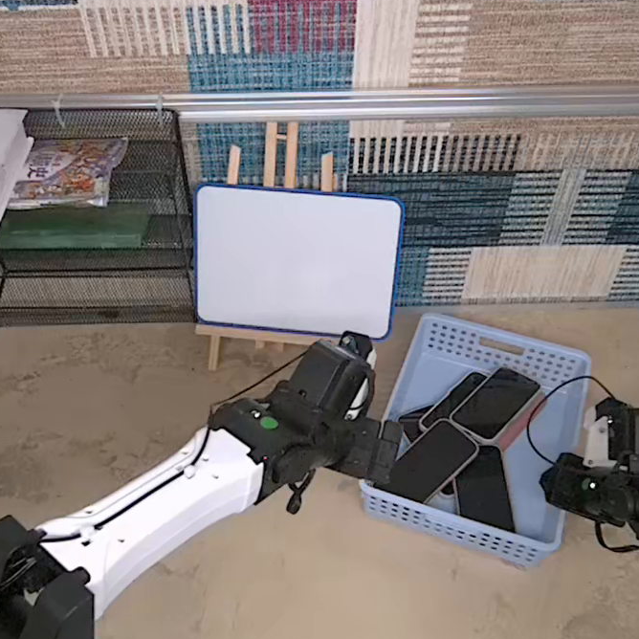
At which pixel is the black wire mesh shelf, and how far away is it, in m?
(127, 261), 1.170 m
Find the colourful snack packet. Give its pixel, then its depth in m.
(76, 173), 0.858 m
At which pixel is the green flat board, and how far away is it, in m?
(126, 226), 1.029 m
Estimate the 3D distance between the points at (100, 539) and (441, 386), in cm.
72.8
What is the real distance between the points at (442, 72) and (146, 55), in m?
0.38
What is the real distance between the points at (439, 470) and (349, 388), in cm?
40.4
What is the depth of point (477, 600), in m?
0.90
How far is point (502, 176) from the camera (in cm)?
108.3
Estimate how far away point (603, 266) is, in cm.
121.6
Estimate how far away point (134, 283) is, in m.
1.21
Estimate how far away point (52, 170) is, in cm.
86.4
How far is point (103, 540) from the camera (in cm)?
49.1
